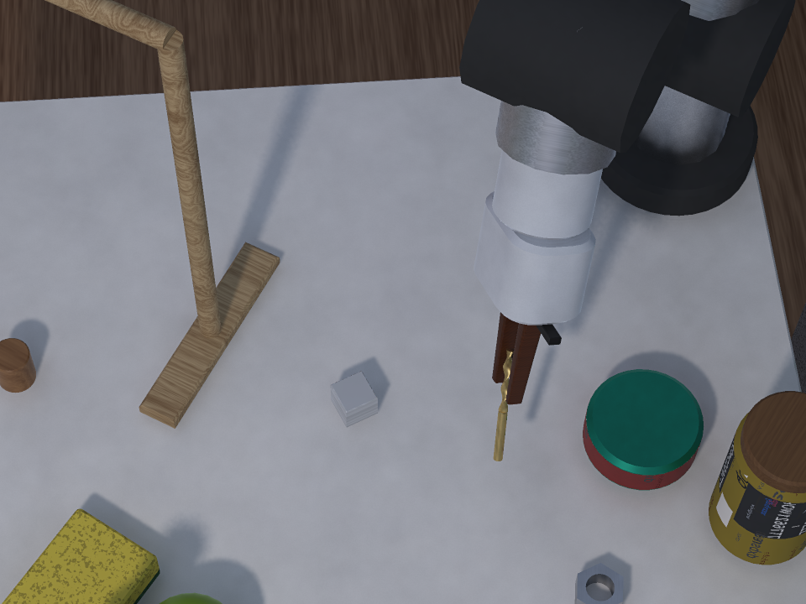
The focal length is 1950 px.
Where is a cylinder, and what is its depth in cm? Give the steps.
Location: (16, 366)
Edge pixels: (18, 339), (18, 392)
Span in the image = 392 - 339 = 53 px
Real span ≈ 4.1 cm
Depth = focal length · real span / span in the image = 1950 · 4.1 / 53 = 150.8 cm
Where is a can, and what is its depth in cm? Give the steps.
Location: (642, 429)
Edge pixels: (623, 485), (661, 372)
Span in the image = √((661 - 623)² + (485 - 372)²) = 119 px
Real span ≈ 8.8 cm
Depth = focal length · real span / span in the image = 1950 · 8.8 / 119 = 144.2 cm
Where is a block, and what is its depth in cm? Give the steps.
Location: (353, 398)
Edge pixels: (344, 379), (364, 418)
Span in the image = √((364 - 344)² + (418 - 379)²) = 44 px
Real span ≈ 3.3 cm
Depth = focal length · real span / span in the image = 1950 · 3.3 / 44 = 146.2 cm
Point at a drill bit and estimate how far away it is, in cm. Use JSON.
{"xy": [503, 411], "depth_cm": 133.8}
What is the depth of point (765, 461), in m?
1.277
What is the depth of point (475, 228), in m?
1.523
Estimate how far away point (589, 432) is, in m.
1.402
